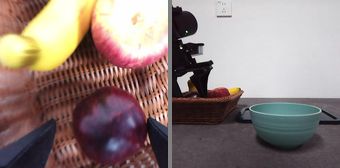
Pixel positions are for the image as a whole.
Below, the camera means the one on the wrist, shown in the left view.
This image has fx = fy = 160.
Question: What's the depth of the apple at (136, 31) in this frame? [cm] Number only.
Answer: 11.4

Question: What's the depth of the banana at (43, 38) in this frame? [cm] Number only.
Answer: 10.0

Question: What's the depth of the plum at (110, 125) in this frame? [cm] Number only.
Answer: 10.7

Question: Could you tell me the width of the plum at (110, 125)? [cm] Number only.
Answer: 5.3

Question: How far is the apple at (136, 31) away from the banana at (43, 38)? [cm] Number only.
Answer: 6.4

